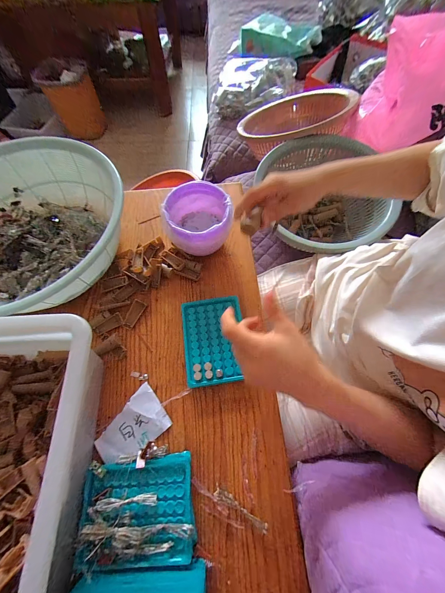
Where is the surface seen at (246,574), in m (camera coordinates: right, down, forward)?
(0.028, 0.323, 0.267)

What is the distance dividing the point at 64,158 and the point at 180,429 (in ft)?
1.649

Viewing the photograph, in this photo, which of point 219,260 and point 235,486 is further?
point 219,260

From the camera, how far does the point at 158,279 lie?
409 mm

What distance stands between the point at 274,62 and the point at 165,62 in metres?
1.100

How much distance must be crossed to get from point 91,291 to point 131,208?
0.194 meters

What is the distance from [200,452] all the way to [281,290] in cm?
28.5

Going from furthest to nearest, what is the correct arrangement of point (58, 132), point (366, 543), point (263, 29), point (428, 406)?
point (58, 132) → point (263, 29) → point (428, 406) → point (366, 543)

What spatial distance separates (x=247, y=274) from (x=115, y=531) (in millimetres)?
382

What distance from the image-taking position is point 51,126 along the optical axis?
53.33 inches

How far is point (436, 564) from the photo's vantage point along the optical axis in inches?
6.82

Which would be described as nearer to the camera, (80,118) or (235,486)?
(235,486)

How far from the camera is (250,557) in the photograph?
0.274 m

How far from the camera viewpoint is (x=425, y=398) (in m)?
0.235

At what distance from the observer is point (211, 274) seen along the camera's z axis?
423mm

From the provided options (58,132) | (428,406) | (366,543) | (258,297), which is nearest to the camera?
(366,543)

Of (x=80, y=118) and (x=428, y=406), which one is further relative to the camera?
(x=80, y=118)

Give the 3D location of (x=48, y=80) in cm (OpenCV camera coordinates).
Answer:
(-86.5, -107.5, 113.9)

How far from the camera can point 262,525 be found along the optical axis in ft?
0.905

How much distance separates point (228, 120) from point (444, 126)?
57.3cm

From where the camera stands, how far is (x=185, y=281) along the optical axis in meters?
0.411

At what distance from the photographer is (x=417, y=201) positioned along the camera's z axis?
337 millimetres

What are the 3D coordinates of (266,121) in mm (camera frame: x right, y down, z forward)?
(132, -521, 680)
